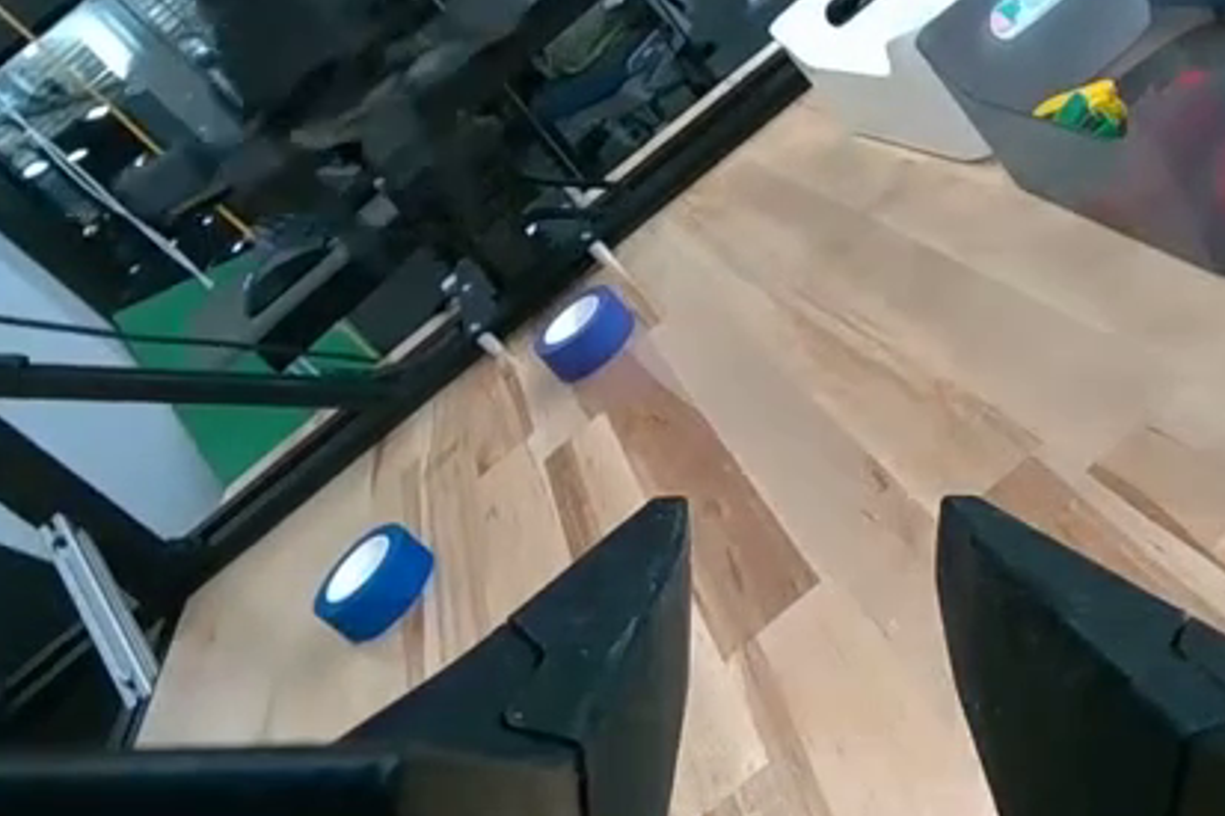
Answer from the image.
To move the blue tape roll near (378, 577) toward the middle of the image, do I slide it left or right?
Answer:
right
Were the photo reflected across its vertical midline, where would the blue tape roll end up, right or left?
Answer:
right
